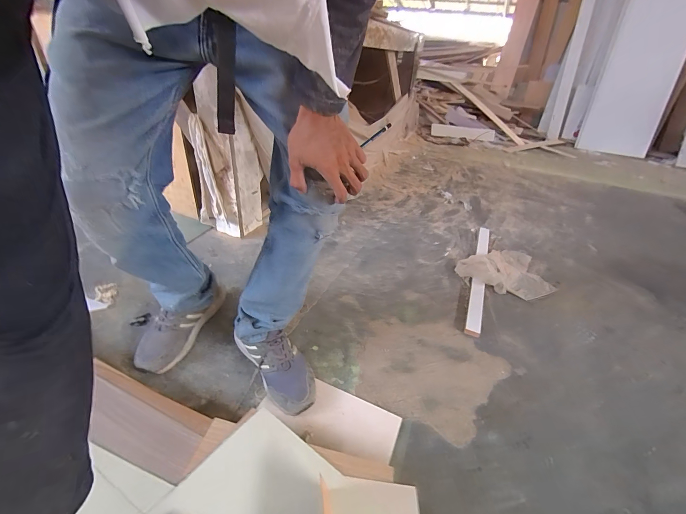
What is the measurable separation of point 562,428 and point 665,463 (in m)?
0.178

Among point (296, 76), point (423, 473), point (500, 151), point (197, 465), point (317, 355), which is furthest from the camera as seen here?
point (500, 151)

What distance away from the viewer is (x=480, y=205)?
5.277 ft

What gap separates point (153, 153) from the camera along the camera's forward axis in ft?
1.576

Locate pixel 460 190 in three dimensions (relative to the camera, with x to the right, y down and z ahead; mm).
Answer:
(677, -382, 1748)

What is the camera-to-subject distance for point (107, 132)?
397 mm

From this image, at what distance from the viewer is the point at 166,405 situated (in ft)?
1.855

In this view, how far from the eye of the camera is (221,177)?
40.76 inches

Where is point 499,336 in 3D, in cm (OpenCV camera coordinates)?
(44.3, 22.4, 85.8)

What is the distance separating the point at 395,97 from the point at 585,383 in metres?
2.192

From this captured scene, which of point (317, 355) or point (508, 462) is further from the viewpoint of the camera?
point (317, 355)

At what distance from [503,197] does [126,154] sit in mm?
1814

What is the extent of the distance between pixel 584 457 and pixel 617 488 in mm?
58

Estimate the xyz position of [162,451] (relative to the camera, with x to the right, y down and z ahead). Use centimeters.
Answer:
(-29.9, 32.2, 50.2)

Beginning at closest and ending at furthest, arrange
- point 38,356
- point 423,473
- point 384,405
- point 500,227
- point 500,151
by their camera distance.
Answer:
point 38,356
point 423,473
point 384,405
point 500,227
point 500,151

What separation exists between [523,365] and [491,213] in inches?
36.14

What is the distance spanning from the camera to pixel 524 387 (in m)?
0.731

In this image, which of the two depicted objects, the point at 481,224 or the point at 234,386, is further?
the point at 481,224

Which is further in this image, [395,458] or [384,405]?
[384,405]

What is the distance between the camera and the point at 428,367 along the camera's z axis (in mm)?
761

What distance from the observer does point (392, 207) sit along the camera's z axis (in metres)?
1.496

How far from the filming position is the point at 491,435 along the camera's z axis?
630 mm

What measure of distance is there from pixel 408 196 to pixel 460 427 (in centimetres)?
119.2
